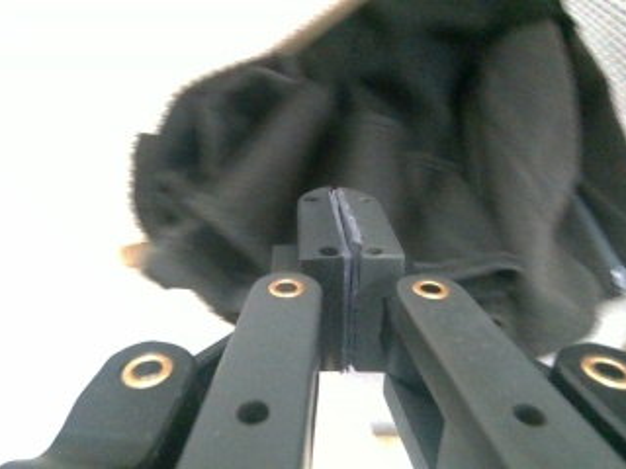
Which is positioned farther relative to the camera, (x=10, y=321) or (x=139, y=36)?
(x=139, y=36)

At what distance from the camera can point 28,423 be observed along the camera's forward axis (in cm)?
17.1

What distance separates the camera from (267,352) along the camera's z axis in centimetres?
6.2

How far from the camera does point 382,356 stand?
0.09m

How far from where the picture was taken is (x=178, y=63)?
0.33 metres

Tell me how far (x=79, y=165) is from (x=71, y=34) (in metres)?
0.13

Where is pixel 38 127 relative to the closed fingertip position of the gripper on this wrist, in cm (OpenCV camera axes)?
(-18.9, -7.2, 16.3)

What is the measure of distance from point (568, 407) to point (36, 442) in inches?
7.63

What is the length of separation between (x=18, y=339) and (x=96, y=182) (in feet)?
0.34

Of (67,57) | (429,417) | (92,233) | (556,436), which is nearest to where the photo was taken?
(556,436)

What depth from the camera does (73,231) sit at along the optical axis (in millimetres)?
233

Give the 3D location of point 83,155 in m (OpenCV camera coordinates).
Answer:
(-0.146, -0.050, 0.266)

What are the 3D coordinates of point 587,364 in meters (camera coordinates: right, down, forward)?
(0.039, 0.019, 0.061)

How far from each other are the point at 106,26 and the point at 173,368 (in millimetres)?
354

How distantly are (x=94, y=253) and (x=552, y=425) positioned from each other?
0.754 feet

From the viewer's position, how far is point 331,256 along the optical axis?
88 millimetres

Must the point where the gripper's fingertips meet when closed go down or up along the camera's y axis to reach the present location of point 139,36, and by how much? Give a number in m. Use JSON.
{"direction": "up", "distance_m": 0.158}

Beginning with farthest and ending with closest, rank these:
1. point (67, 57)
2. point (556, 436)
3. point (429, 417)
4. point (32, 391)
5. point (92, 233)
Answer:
point (67, 57) > point (92, 233) > point (32, 391) > point (429, 417) > point (556, 436)

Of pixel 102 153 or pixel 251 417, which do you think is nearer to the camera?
pixel 251 417

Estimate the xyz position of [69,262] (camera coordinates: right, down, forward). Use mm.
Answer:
(-129, 15, 221)

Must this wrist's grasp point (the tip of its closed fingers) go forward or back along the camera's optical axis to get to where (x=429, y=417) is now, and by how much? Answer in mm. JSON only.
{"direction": "back", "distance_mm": 40}

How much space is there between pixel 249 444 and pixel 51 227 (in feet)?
0.76

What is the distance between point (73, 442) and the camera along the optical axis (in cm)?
4.9

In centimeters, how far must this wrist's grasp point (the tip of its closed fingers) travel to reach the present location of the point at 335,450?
10.9

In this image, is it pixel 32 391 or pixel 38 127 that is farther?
pixel 38 127

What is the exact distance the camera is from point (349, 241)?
9.5 centimetres

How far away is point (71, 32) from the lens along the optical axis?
32.2 centimetres
